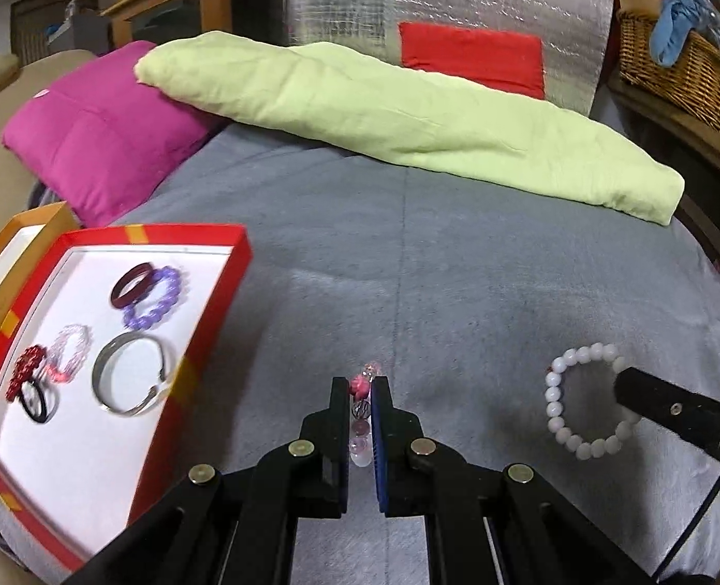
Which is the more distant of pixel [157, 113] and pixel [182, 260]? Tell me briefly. That's pixel [157, 113].
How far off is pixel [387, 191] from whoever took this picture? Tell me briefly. The camera is 33.2 centimeters from pixel [387, 191].
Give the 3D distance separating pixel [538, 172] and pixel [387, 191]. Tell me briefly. Around 22.3 centimeters.
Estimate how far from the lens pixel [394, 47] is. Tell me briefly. Pixel [394, 47] sits about 72.2 centimeters away.
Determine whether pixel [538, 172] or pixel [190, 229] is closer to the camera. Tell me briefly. Pixel [190, 229], it seems.
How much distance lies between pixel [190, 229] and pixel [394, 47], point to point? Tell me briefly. Close to 85.6 centimeters.
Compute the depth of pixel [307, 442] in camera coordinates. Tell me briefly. Close to 8.0 centimeters.
